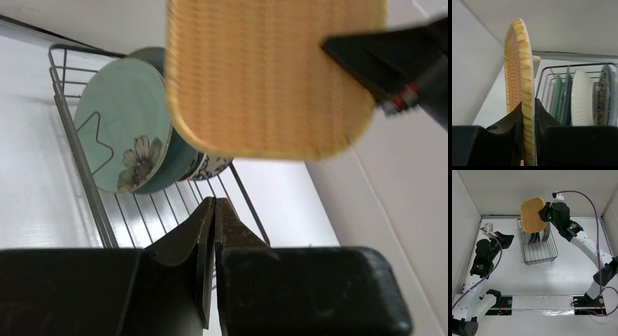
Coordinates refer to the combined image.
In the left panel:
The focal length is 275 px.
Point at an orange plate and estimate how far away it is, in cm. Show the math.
Position in the image: (269, 73)
Opposite edges: (165, 80), (354, 80)
Apparent size = 354 − 165 = 189 px
True size ≈ 17.1 cm
Distance = focal length × true size / apparent size = 275 × 17.1 / 189 = 24.9 cm
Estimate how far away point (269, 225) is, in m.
0.67
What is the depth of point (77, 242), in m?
0.39
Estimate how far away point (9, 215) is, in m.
0.35
